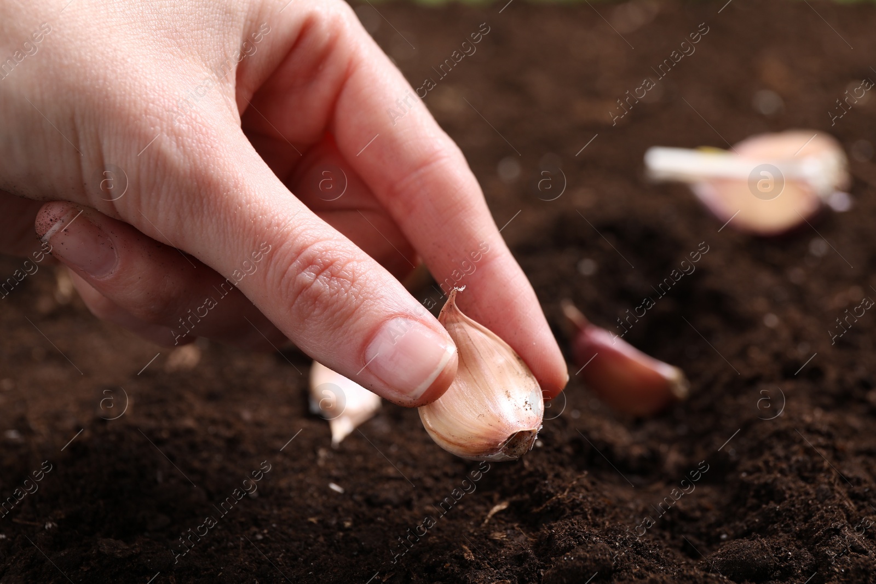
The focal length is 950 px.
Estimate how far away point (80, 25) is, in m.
0.147
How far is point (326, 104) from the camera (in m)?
0.191
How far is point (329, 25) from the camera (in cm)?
18.1
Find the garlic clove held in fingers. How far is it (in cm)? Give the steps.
Location: (484, 395)
Opposite edges: (460, 289), (497, 459)
Apparent span = √((497 − 460)² + (459 − 289)²) = 174 px
Physical span ≈ 3.0 cm
Distance = focal length × physical span / apparent span = 950 × 3.0 / 174 = 16.4 cm
